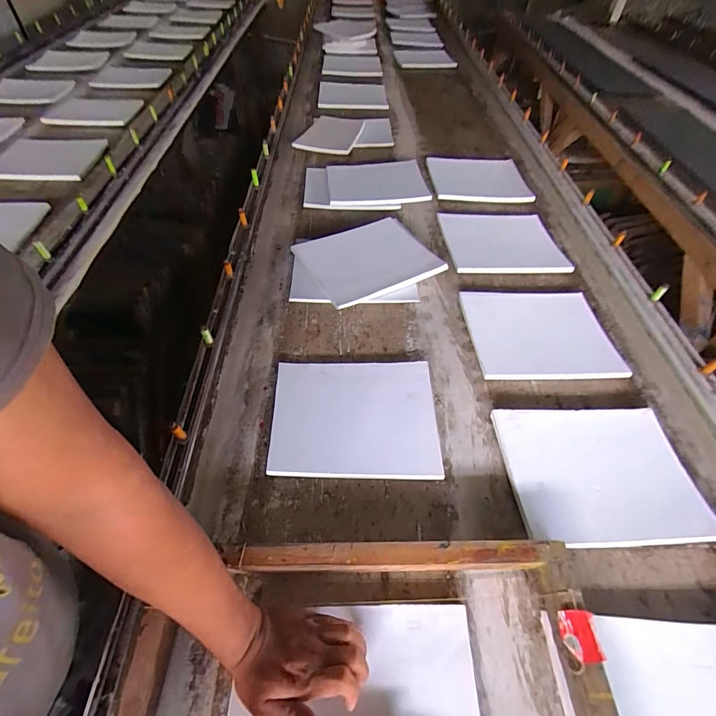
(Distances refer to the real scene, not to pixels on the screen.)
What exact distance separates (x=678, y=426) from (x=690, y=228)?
74.3 centimetres

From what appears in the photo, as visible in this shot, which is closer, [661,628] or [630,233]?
[661,628]

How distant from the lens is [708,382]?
65.5cm

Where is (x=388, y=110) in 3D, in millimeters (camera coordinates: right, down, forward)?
(106, -851, 1336)

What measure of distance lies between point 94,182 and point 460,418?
1.114 meters

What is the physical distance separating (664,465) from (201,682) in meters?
0.682

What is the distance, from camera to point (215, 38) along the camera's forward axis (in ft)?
5.128

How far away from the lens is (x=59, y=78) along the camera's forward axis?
4.417 ft

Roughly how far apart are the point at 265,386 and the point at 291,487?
0.614ft

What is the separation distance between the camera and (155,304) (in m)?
1.396

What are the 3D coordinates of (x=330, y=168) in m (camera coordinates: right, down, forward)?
(-0.080, -0.544, 1.113)

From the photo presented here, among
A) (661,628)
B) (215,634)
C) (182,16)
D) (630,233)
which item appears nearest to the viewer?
(215,634)

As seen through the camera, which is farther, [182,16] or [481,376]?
[182,16]

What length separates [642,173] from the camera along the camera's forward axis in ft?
4.105

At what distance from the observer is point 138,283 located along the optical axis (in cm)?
140.5

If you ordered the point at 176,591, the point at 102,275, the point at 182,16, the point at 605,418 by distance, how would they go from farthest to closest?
the point at 182,16 → the point at 102,275 → the point at 605,418 → the point at 176,591

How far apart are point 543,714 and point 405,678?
0.506 ft

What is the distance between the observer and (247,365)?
0.708 metres

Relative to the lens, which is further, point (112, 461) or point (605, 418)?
point (605, 418)

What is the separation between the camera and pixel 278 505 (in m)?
0.562

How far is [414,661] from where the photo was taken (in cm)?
44.7

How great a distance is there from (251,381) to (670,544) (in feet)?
2.207

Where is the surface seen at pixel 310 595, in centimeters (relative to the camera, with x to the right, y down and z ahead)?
(-6.2, 30.6, 49.9)
